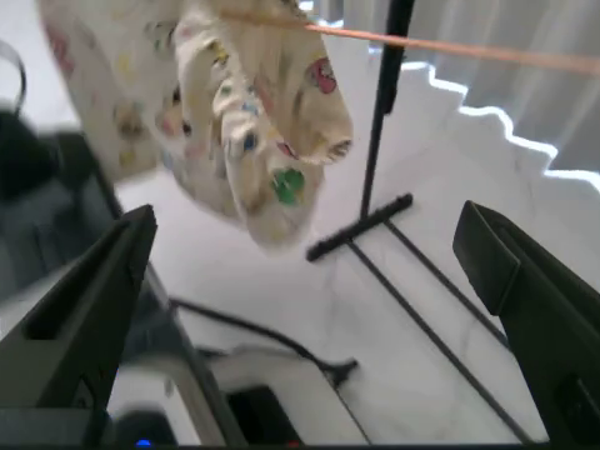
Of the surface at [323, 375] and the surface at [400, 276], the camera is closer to the surface at [323, 375].
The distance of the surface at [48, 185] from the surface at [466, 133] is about 135.4 centimeters.
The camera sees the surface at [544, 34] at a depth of 107.2 centimeters.
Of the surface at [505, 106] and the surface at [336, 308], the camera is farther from the surface at [505, 106].
